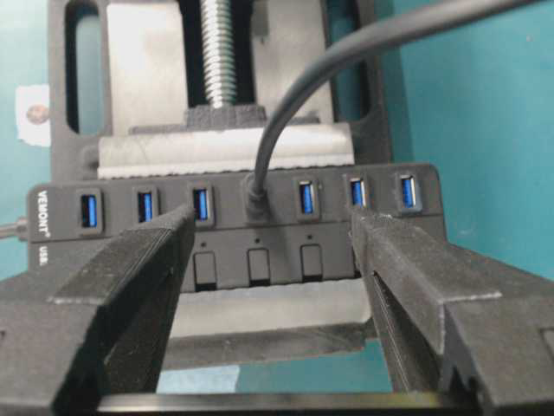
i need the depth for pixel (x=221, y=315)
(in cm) 21.4
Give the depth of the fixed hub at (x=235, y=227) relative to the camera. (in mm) 219
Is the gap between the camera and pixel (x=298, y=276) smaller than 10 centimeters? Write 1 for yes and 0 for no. 0
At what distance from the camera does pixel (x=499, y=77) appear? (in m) 0.300
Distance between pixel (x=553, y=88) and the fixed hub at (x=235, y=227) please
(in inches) 7.8
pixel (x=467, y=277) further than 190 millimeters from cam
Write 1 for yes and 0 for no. 0
